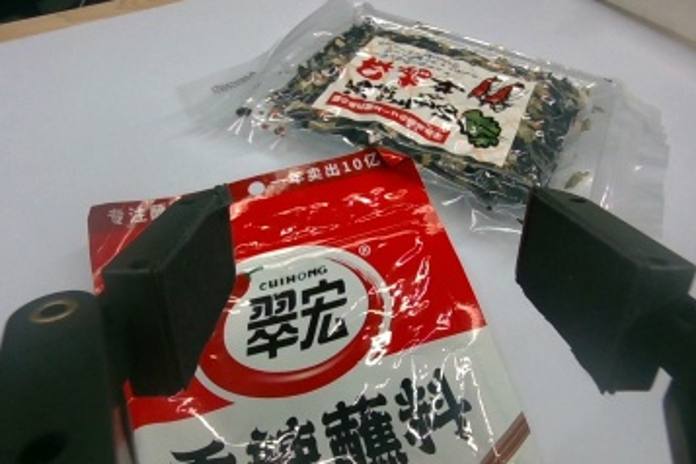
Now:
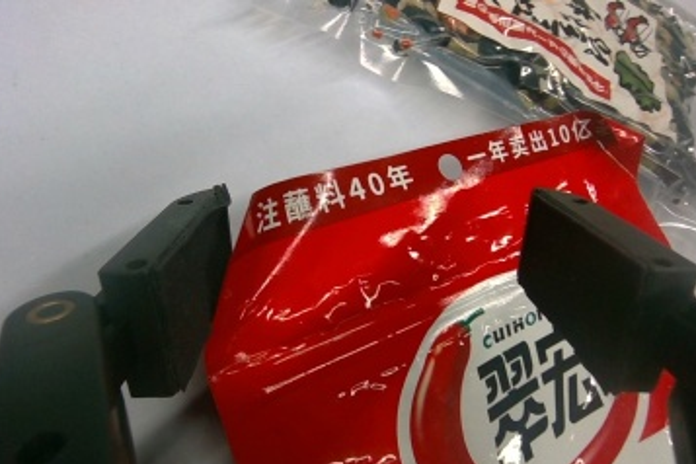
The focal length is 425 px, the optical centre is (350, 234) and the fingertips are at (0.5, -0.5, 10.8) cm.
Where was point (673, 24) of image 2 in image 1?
[561, 84]
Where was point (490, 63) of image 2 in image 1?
[336, 132]
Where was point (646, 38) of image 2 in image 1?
[518, 98]
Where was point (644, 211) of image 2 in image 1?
[423, 207]
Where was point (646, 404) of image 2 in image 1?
[386, 339]
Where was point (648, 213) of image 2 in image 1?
[426, 208]
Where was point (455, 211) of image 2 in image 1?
[253, 212]
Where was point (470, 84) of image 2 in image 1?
[323, 147]
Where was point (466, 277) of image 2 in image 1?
[256, 249]
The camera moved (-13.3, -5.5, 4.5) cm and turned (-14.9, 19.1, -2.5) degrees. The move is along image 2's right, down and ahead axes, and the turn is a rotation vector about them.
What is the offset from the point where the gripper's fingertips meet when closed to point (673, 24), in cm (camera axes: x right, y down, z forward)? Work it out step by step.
Match in image 1: (561, 84)
Lens distortion: small
With the camera's turn undone = (561, 84) rotated by (14.9, -19.1, 2.5) degrees = (428, -24)
Disparity in x = 428 - 673 = -245 px
Pixels from centre = 428 - 350 = 78 px
Depth = (focal length * move right - pixels from centre * move ahead) / disparity = (425 * (-13.3) - 78 * 4.5) / (-245) = (-5652.5 - 351) / (-245) = -6003.5 / (-245) = 24.5 cm
Right of the camera: about 18.8 cm
Down from the camera: about -12.3 cm
From the fingertips = (right, down, depth) - fingertips = (18.8, -12.3, 24.5) - (0.5, -0.5, 10.8) = (18.3, -11.8, 13.7) cm
If I closed now, would that point be between the fingertips? no
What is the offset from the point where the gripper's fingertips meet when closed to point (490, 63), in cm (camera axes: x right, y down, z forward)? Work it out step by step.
Match in image 1: (336, 132)
Lens distortion: small
With the camera's turn undone = (336, 132) rotated by (14.9, -19.1, 2.5) degrees = (184, -14)
Disparity in x = 184 - 490 = -306 px
Pixels from centre = 184 - 350 = -166 px
Depth = (focal length * move right - pixels from centre * move ahead) / disparity = (425 * (-13.3) - (-166) * 4.5) / (-306) = (-5652.5 - (-747)) / (-306) = -4905.5 / (-306) = 16.0 cm
Right of the camera = (x - centre x) * depth / focal length = (490 - 350) * 16.0 / 425 = 5.3 cm
Down from the camera = (y - centre y) * depth / focal length = (63 - 234) * 16.0 / 425 = -6.4 cm
From the fingertips = (right, down, depth) - fingertips = (5.3, -6.4, 16.0) - (0.5, -0.5, 10.8) = (4.8, -5.9, 5.2) cm
If I closed now, would that point be between the fingertips? no
